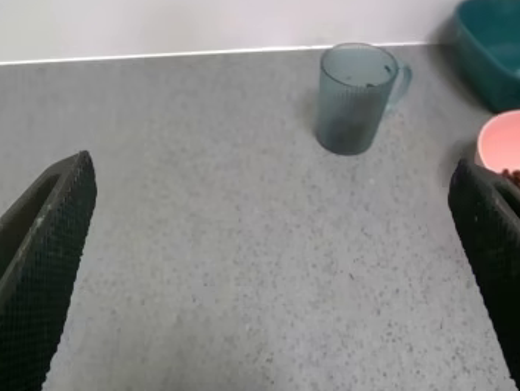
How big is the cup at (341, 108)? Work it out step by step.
Real span ≈ 12.3 cm
Edge pixels: (320, 141), (379, 49)
Span in pixels = sqrt((379 - 320)^2 + (141 - 49)^2) = 109 px
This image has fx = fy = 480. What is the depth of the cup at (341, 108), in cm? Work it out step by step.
Distance from the camera = focal length * real span / span in pixels = 480 * 12.3 / 109 = 54.2 cm
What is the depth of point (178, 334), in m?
0.434
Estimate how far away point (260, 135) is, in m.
0.608
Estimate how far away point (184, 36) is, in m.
0.705
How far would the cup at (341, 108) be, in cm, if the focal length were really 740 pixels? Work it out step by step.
Distance from the camera = focal length * real span / span in pixels = 740 * 12.3 / 109 = 83.5 cm
